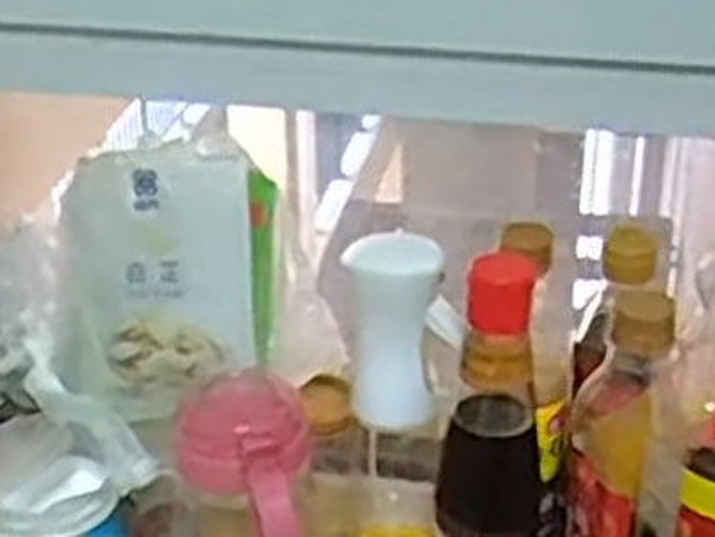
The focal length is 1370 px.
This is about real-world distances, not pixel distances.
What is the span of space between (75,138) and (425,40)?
43.1 centimetres

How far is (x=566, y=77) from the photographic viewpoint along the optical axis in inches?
28.50

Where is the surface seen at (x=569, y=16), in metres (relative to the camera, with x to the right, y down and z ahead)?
(0.106, -0.126, 0.684)

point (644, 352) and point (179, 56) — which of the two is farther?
point (179, 56)

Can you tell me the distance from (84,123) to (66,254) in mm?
232

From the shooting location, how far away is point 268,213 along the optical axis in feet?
2.71

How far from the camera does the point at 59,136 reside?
42.60 inches

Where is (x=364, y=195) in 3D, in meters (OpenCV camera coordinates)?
(0.005, -0.047, 0.893)

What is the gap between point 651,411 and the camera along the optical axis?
2.435 ft

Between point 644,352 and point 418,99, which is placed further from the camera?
point 418,99

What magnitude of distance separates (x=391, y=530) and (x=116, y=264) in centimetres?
24.6

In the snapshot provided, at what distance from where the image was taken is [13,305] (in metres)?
0.88

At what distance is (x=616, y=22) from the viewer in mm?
682

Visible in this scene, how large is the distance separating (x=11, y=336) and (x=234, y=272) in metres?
0.16

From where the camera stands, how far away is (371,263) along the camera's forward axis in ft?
2.52

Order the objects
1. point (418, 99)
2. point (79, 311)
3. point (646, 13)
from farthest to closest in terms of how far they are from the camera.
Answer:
point (79, 311) > point (418, 99) > point (646, 13)

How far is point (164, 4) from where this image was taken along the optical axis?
0.79m

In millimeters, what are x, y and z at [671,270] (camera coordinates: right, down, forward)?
(177, 1, 762)

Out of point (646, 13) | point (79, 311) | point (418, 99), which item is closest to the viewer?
point (646, 13)

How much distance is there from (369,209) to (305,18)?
0.18 metres

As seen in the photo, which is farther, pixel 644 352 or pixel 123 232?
pixel 123 232

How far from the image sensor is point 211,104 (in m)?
0.83

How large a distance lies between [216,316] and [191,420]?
78 mm
